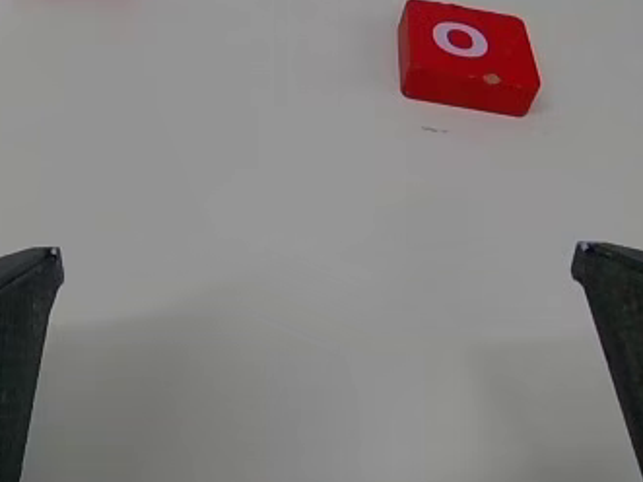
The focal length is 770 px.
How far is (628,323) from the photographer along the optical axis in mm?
96

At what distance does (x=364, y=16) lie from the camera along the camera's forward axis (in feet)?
0.703

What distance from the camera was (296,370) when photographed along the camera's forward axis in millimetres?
132

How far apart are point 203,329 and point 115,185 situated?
0.130 ft

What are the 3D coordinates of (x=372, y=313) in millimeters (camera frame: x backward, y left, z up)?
(-144, -9, -13)

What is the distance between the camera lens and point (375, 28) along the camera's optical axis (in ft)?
0.695

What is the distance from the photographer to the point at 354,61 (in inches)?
7.85

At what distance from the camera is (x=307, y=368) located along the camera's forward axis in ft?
0.436

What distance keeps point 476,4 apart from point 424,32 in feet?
0.138

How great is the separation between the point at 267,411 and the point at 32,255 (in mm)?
49

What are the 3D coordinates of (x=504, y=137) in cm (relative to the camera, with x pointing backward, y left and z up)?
(-19.4, -4.4, 2.6)

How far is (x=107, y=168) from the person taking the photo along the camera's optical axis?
156 mm

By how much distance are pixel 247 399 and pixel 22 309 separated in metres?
0.049

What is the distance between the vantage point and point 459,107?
0.649ft

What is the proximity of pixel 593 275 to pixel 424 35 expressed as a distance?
4.31 inches

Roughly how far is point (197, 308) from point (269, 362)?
0.016 metres

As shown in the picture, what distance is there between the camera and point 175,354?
12.7 cm

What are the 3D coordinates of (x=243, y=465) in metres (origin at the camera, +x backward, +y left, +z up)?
(-0.119, 0.012, -0.034)
